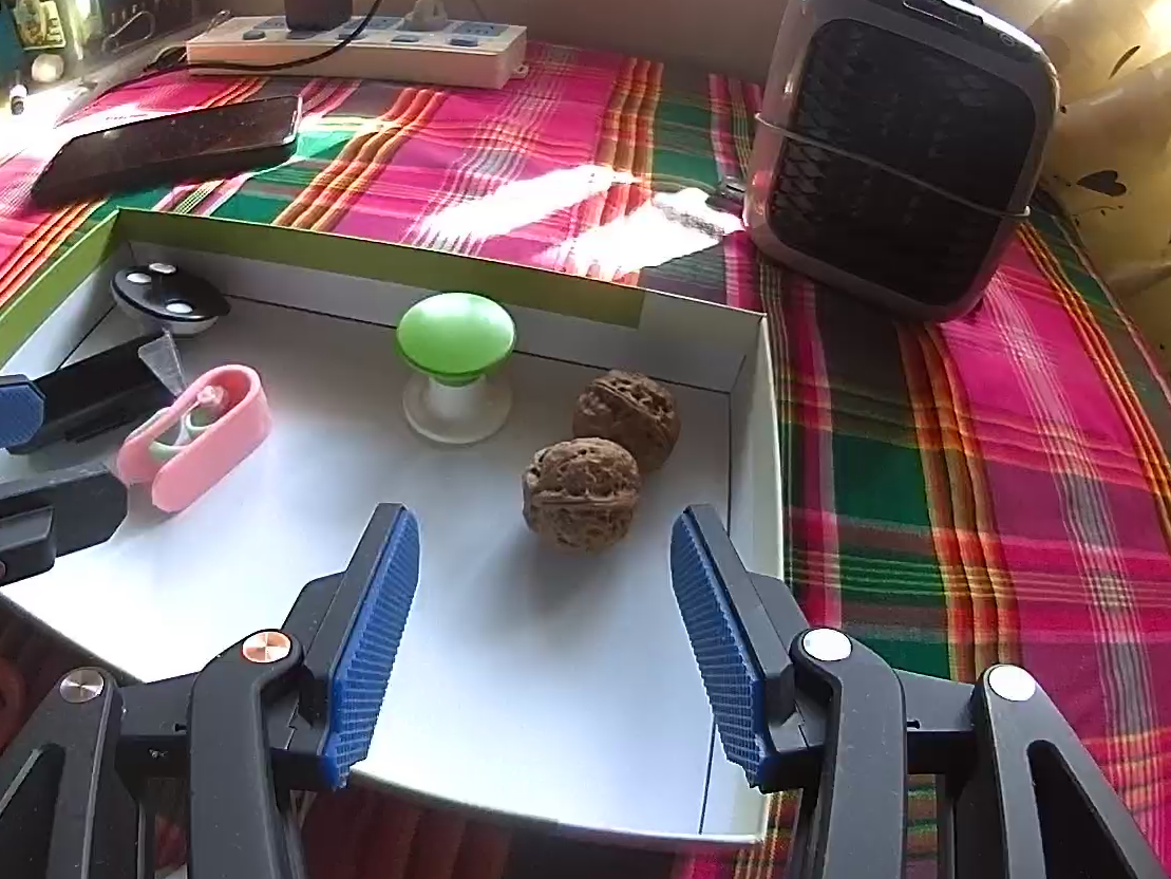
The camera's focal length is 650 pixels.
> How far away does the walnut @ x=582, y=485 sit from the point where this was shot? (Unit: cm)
15.1 cm, roughly.
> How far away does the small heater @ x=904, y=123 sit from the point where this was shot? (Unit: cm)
20.4 cm, roughly.
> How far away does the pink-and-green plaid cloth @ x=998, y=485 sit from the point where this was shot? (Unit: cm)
19.2 cm, roughly.
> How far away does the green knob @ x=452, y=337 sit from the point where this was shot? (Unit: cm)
17.7 cm, roughly.
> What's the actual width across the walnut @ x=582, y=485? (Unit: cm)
Something like 2.9 cm.
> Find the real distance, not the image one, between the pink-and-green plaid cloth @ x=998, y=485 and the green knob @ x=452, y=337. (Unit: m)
I get 0.199 m.
